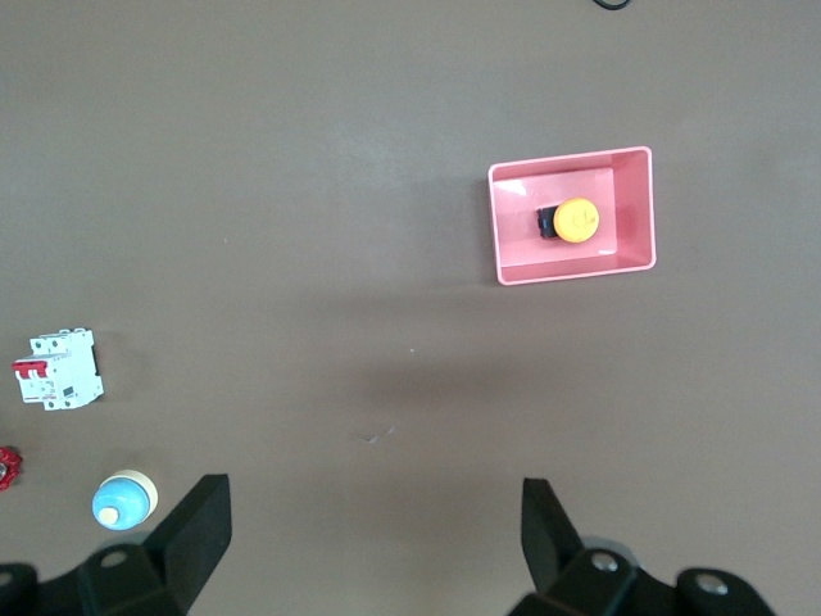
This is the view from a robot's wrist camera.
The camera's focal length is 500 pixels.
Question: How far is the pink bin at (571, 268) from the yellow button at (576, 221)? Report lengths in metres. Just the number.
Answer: 0.06

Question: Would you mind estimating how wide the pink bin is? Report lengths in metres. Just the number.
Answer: 0.15

